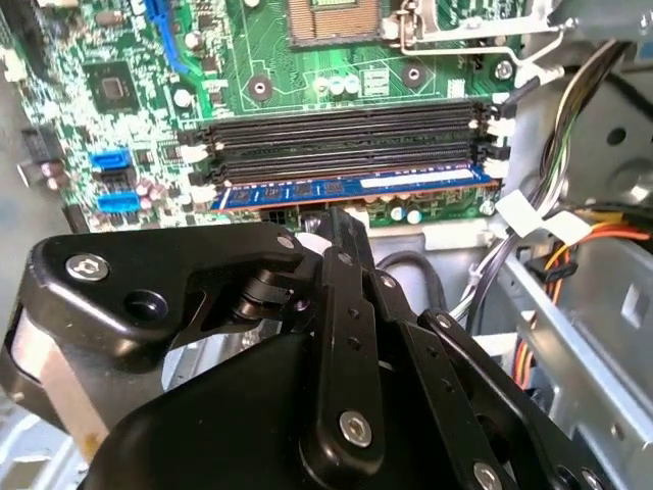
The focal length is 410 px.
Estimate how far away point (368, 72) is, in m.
0.193
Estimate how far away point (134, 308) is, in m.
0.068
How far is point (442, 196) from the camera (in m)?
0.224
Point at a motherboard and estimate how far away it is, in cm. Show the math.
Position in the image: (178, 112)
Endpoints: (28, 115), (513, 115)
Apparent size = 513 − 28 = 485 px
Physical size ≈ 23.6 cm
Distance from the camera = focal length × physical size ÷ apparent size = 410 × 23.6 ÷ 485 = 20.0 cm
